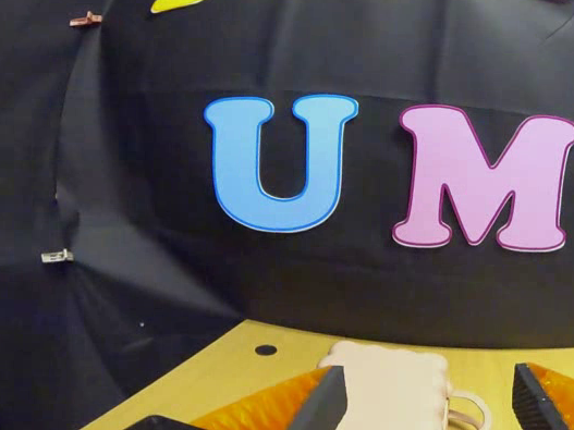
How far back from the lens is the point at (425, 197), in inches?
24.9 inches.
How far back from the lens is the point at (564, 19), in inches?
17.2 inches.
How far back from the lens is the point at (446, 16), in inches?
21.2 inches.
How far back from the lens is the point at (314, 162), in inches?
27.5 inches.
